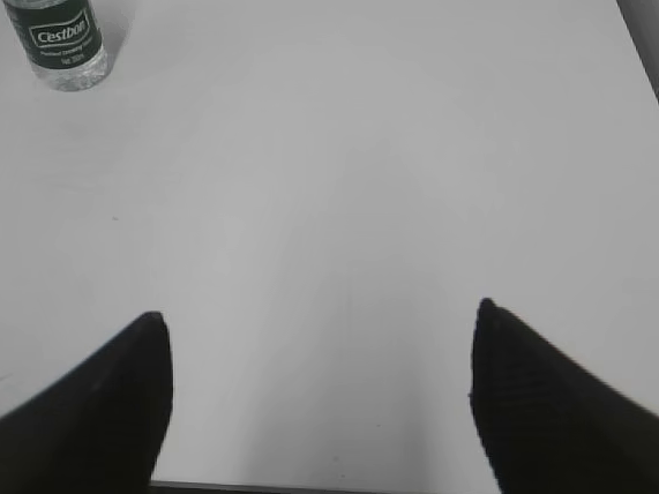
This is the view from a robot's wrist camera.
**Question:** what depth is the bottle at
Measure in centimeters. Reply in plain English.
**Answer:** 39.7 centimetres.

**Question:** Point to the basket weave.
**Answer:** I can't spot any basket weave.

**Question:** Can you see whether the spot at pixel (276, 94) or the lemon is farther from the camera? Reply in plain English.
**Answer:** There isn't a lemon in this view.

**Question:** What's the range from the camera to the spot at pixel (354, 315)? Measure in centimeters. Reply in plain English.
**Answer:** It's 36.5 centimetres away.

